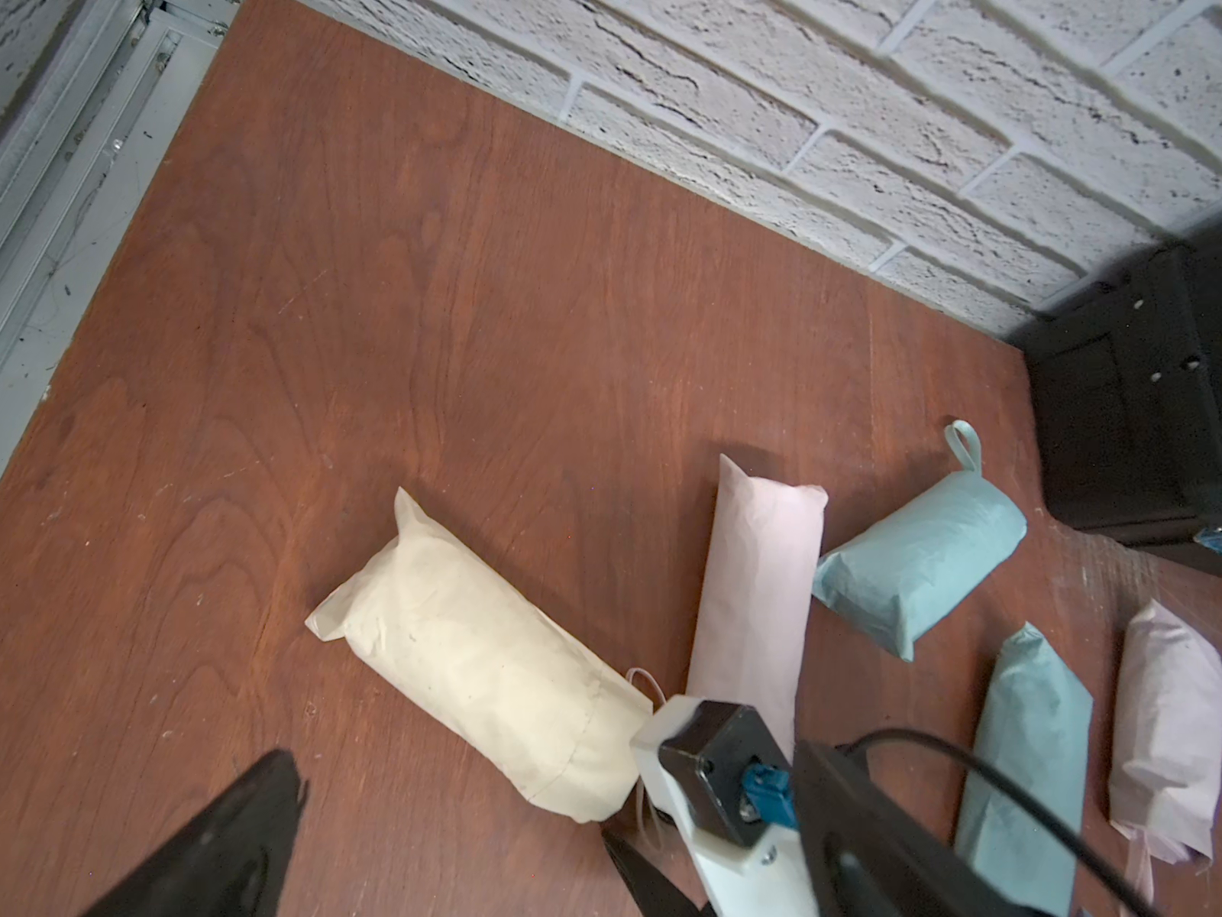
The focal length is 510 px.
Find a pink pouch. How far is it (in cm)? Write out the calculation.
Position in the image: (768, 517)
Opposite edges: (701, 599), (807, 614)
Apparent size = √((807 - 701)² + (614 - 599)²) = 107 px
Real size ≈ 6.1 cm
Distance = focal length · real size / apparent size = 510 · 6.1 / 107 = 29.1 cm
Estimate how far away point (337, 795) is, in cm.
24.6
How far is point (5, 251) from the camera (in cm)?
28.1
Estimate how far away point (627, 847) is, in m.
0.262
